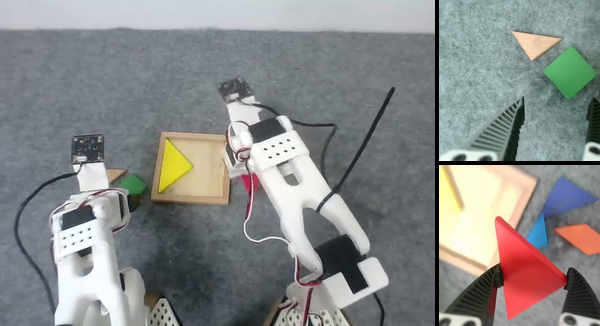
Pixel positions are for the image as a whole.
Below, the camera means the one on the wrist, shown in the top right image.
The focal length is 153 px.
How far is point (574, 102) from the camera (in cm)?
14.9
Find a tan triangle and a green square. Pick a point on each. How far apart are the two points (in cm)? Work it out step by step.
Tan triangle: at (535, 43), depth ≈ 14.8 cm
Green square: at (570, 72), depth ≈ 14.2 cm
Difference across the image ≈ 4.3 cm
Depth difference = 14.8 − 14.2 = 0.6 cm
Distance = √(difference across the image² + depth difference²) = √(4.3² + 0.6²) = 4.3 cm
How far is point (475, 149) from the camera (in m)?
0.078
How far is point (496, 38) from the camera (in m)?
0.158
